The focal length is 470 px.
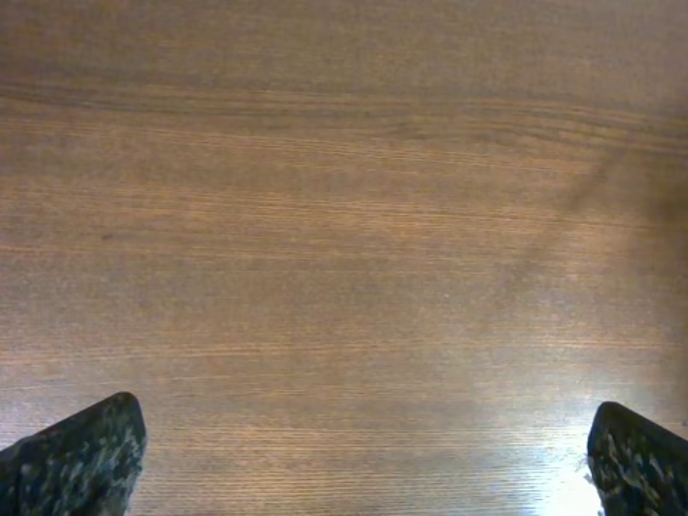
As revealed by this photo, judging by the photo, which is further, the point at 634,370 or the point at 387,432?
the point at 634,370

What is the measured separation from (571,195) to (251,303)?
277mm

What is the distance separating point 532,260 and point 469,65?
176 mm

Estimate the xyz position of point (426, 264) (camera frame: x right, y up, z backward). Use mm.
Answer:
(65, -5, -362)

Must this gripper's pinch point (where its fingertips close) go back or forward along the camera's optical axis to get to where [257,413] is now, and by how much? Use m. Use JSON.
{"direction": "forward", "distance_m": 0.239}

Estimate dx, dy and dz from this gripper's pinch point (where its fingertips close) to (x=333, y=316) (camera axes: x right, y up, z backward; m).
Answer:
(-0.013, -0.009, -0.254)

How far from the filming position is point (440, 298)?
35.9 cm

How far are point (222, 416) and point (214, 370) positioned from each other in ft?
0.106

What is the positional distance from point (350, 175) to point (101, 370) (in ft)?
0.742

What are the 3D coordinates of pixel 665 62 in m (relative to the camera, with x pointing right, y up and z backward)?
(0.302, 0.184, -0.413)

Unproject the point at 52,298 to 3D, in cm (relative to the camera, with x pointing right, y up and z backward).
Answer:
(-20.1, -2.8, -33.4)

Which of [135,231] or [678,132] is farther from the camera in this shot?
[678,132]

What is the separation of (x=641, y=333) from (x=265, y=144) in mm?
343

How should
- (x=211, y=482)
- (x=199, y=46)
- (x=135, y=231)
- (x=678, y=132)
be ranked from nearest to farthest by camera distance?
(x=211, y=482) → (x=135, y=231) → (x=199, y=46) → (x=678, y=132)

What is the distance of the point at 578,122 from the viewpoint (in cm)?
39.5

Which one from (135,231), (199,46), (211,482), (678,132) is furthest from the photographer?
(678,132)

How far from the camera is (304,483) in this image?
0.330 metres

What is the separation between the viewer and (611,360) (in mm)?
364

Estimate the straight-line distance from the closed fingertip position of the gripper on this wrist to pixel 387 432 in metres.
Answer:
0.264

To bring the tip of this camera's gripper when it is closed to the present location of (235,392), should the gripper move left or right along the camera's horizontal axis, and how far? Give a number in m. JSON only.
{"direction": "left", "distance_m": 0.082}

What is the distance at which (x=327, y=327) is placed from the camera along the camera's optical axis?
0.348 meters

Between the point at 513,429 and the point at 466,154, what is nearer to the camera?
the point at 513,429

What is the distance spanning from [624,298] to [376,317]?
21.2 centimetres

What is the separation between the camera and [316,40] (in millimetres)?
383

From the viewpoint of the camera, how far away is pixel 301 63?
0.378 m

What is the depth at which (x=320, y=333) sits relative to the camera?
347 mm

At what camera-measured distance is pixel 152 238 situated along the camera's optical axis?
34.6 cm
